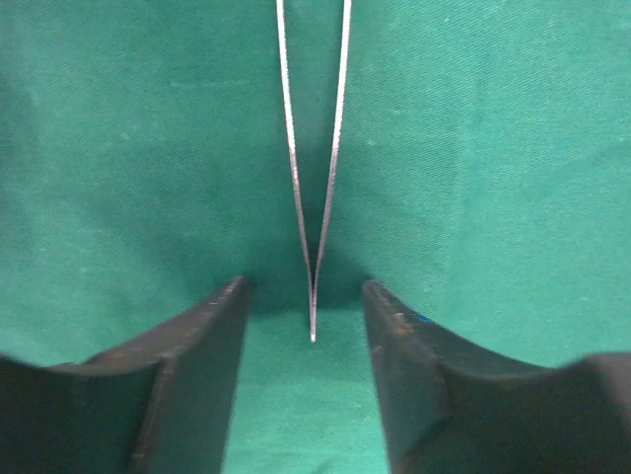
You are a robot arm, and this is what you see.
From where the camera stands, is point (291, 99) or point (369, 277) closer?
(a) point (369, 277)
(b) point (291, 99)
(b)
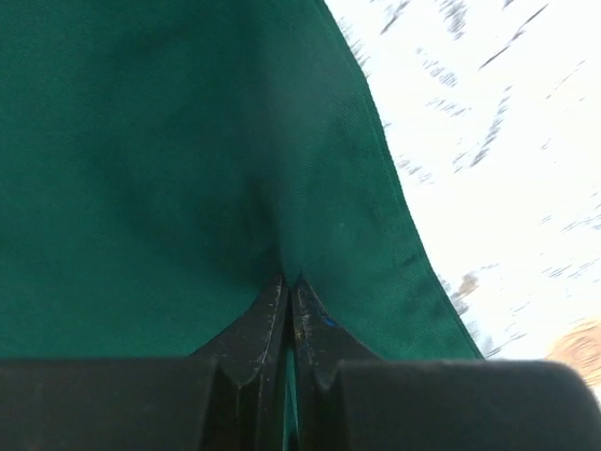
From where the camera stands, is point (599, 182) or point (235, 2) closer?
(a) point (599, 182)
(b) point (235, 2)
(b)
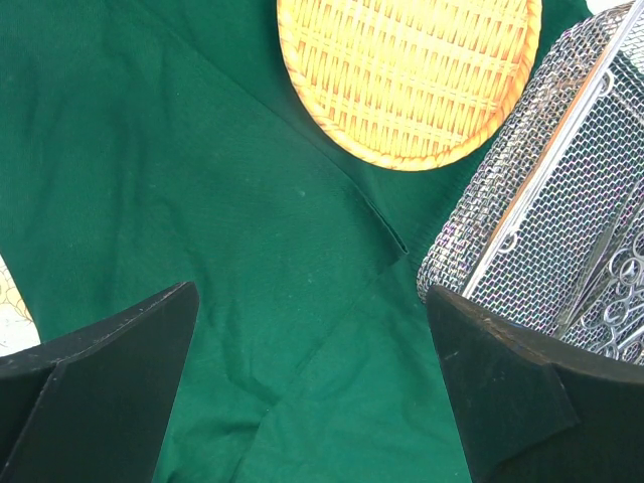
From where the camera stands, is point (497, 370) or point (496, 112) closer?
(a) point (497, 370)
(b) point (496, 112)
(a)
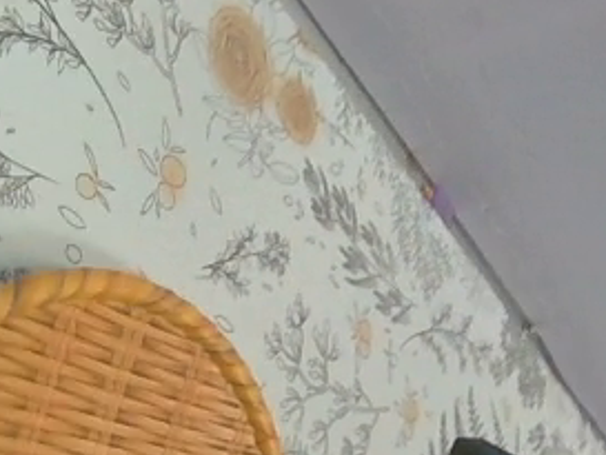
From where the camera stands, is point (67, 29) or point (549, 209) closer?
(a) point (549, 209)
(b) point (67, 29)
(b)
